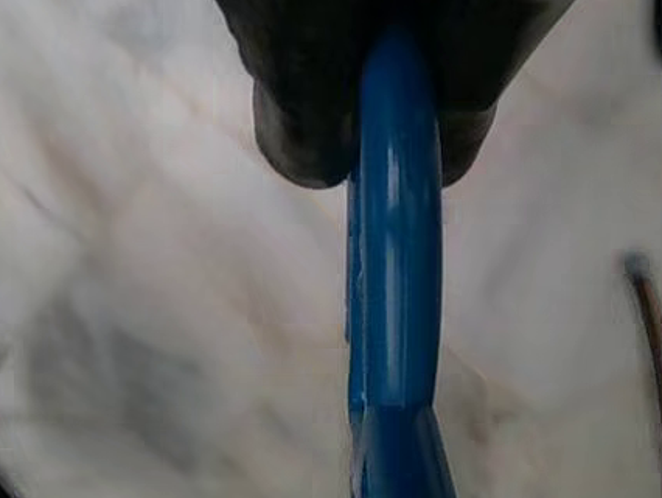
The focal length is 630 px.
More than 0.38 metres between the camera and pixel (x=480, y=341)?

Yes

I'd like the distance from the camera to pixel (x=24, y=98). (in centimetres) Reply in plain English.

The distance from the camera to pixel (x=24, y=98) is 73.5 centimetres.

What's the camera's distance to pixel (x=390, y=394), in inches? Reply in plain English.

Along the camera's viewing axis, pixel (x=390, y=394) is 2.8 inches out.

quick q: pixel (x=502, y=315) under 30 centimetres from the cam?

No

